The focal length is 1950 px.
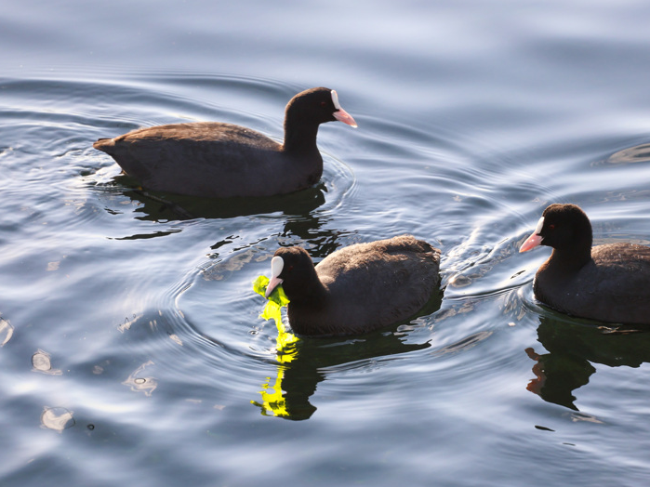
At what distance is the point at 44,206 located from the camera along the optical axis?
60.1 ft

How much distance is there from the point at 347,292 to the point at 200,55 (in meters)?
9.83

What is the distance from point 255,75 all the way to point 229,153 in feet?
14.7

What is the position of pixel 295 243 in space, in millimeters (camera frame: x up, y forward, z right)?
(-4, 17780, -271)

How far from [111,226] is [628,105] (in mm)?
6668

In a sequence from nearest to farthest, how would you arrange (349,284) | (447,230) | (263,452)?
(263,452) < (349,284) < (447,230)

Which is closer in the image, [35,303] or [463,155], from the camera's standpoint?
[35,303]

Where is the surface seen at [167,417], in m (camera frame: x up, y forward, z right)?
(-1.15, 12.86, -1.04)

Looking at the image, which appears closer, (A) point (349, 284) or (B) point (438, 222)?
(A) point (349, 284)

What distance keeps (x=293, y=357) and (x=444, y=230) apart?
367cm

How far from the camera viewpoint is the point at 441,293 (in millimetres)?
16003

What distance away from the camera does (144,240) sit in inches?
689

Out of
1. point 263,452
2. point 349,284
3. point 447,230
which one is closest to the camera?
point 263,452

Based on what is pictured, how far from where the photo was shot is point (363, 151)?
68.8ft

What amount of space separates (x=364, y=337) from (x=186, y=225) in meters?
3.66

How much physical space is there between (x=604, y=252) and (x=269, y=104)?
7596 millimetres

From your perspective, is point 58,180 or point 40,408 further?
point 58,180

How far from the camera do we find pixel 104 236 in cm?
1753

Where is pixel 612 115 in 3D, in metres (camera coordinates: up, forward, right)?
(1.39, 21.35, 3.13)

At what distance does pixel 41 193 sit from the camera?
18.8 meters

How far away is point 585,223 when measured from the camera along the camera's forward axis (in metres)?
15.4

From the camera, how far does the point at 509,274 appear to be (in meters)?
16.5

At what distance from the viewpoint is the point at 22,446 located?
1224cm
